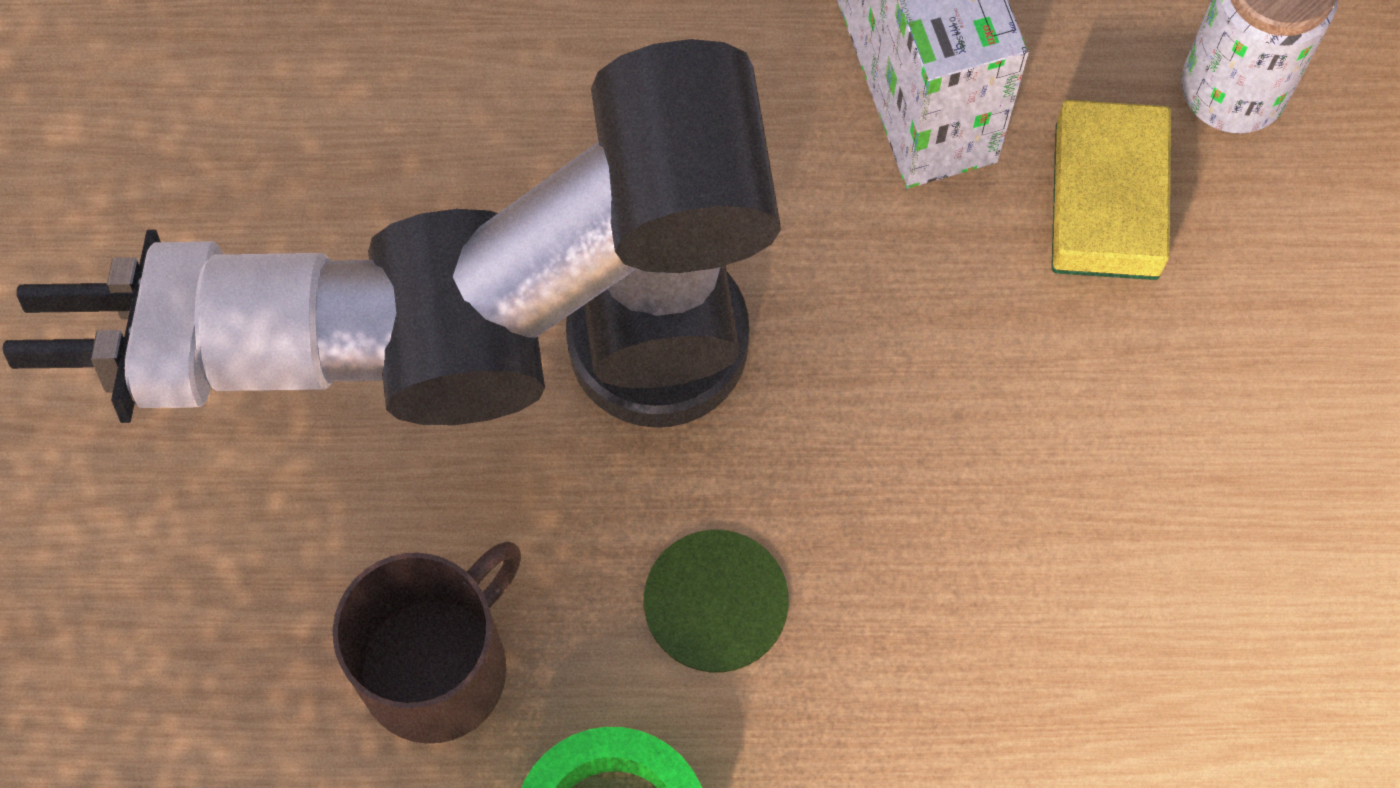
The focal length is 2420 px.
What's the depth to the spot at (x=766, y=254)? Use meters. 1.54 m
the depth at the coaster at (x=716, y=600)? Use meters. 1.46 m
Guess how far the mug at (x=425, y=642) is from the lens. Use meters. 1.46 m
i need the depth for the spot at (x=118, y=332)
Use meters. 1.31 m
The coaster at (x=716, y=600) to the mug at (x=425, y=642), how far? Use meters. 0.18 m
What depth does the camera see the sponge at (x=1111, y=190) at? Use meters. 1.51 m
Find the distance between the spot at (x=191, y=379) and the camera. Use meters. 1.29 m
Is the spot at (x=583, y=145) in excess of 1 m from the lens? yes
